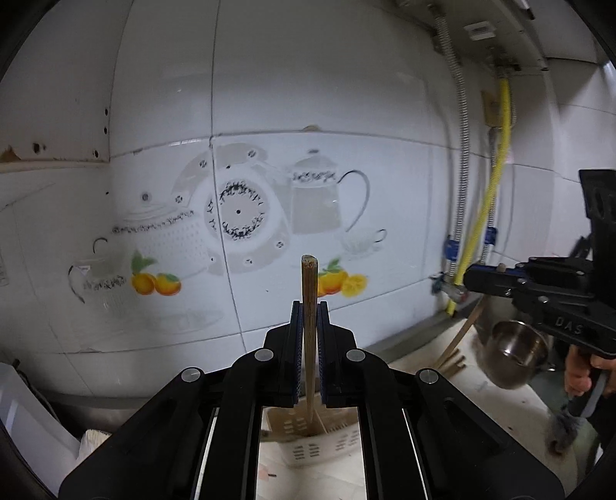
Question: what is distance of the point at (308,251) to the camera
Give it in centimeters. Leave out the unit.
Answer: 30.3

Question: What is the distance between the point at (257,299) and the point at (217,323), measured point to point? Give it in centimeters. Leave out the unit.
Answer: 6.4

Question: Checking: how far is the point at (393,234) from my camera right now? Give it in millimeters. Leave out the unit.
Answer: 351

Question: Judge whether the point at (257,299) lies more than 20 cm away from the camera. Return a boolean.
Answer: True

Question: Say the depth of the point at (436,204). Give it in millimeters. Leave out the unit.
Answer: 372

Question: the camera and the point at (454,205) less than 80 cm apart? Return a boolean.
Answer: True

